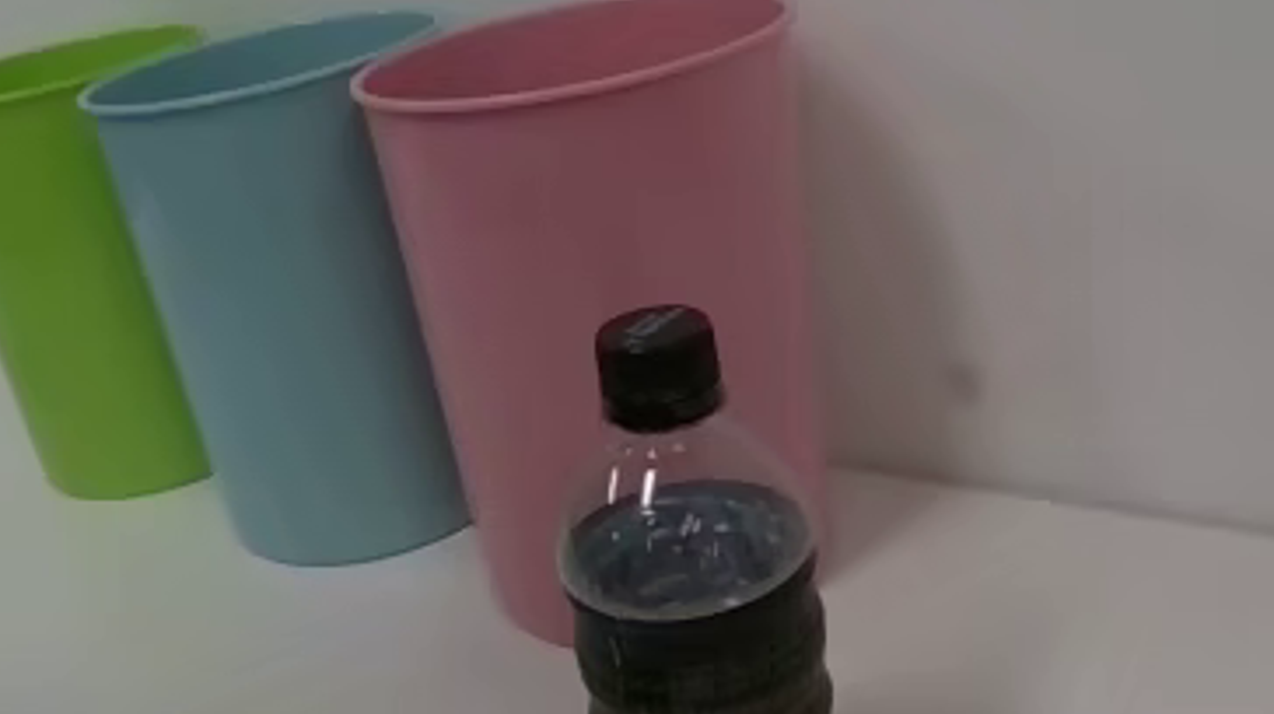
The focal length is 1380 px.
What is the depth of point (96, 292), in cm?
69.1
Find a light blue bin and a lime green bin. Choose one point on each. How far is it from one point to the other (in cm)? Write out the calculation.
Light blue bin: at (292, 274), depth ≈ 57.9 cm
Lime green bin: at (57, 260), depth ≈ 68.4 cm
Gap in the image plane ≈ 13.6 cm
Depth gap = 68.4 − 57.9 = 10.5 cm
Total distance = √(gap in the image plane² + depth gap²) = √(13.6² + 10.5²) = 17.2 cm
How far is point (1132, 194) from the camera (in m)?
0.501
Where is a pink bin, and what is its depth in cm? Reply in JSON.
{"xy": [614, 281], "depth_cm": 46.6}
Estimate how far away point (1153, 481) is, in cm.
54.4
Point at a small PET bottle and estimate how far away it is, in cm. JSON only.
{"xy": [705, 645], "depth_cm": 34.9}
